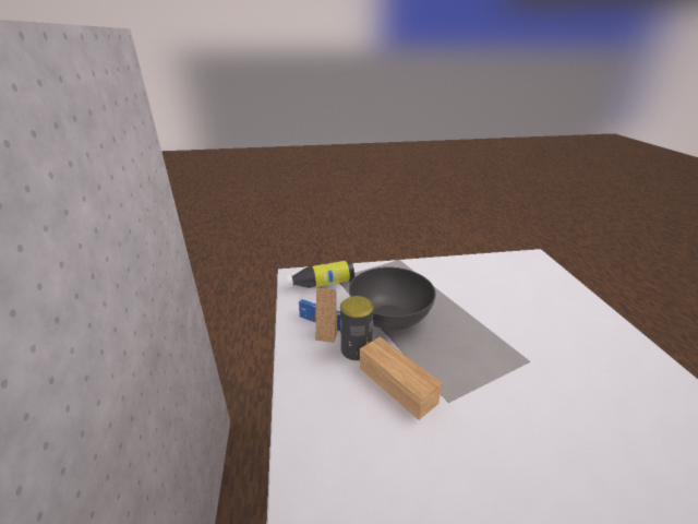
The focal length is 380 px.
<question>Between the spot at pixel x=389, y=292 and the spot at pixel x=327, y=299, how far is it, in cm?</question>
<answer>21.0</answer>
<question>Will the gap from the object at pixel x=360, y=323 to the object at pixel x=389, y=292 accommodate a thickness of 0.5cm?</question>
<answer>yes</answer>
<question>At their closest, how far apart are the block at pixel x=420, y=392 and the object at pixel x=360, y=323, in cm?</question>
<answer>0.9</answer>
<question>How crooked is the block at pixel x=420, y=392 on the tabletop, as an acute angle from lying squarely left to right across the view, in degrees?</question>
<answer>50</answer>
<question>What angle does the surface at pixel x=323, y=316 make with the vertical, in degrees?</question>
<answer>15</answer>
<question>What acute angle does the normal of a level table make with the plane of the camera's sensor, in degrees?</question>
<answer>31</answer>
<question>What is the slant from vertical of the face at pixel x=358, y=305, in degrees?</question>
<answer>90</answer>
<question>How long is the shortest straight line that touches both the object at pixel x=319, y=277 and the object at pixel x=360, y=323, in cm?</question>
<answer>20.7</answer>
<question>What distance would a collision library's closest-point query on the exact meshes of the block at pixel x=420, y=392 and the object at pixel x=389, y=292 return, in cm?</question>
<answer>3.8</answer>
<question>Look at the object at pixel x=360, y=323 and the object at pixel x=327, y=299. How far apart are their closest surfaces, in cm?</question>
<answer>2.2</answer>
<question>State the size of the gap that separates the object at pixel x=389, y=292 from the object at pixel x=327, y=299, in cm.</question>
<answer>3.8</answer>
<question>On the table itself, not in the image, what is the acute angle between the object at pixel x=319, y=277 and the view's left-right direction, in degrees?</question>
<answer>18</answer>
